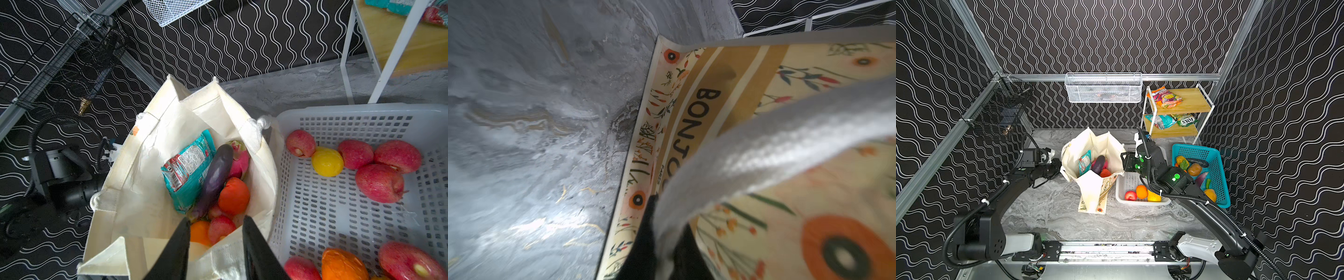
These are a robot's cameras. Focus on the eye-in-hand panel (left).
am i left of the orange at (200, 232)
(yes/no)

No.

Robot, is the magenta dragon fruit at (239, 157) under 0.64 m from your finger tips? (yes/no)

Yes.

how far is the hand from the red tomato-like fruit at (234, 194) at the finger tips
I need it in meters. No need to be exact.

Around 0.24 m.

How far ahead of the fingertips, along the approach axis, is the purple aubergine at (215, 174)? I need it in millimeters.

Around 208 mm.

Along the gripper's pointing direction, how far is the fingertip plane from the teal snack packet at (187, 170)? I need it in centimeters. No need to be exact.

Around 23 cm.

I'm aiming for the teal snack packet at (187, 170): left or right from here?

Left.

